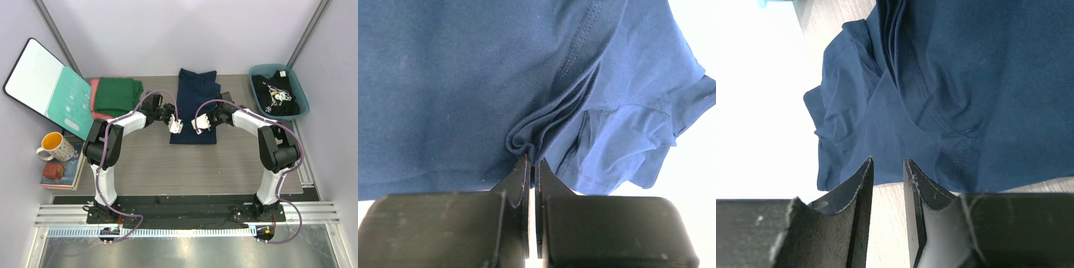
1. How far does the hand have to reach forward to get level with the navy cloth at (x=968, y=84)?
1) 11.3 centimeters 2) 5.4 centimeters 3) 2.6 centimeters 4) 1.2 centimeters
2
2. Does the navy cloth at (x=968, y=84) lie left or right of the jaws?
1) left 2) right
2
